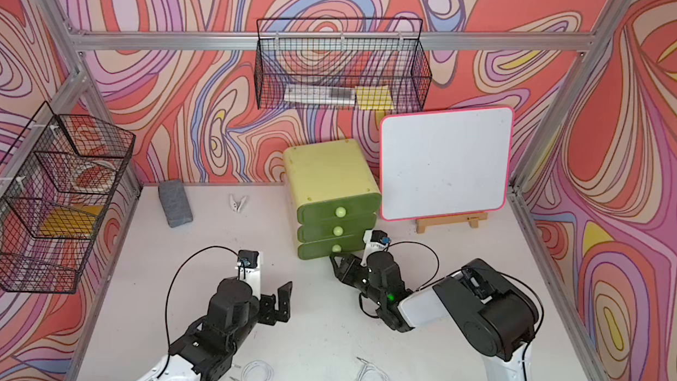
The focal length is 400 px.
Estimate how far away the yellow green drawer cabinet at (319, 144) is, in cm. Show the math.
Actual span ≈ 17.4 cm
Opposite edges: (284, 150), (354, 139)
Span in the image = √((354 − 284)² + (150 − 139)²) = 71 px
Depth = focal length × actual span ÷ span in the image = 400 × 17.4 ÷ 71 = 98.0 cm
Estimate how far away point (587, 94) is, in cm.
96.1
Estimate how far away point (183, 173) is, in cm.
122.9
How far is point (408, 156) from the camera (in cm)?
100.0
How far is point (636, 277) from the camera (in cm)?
80.9
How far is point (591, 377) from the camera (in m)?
0.89
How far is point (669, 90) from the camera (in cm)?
73.9
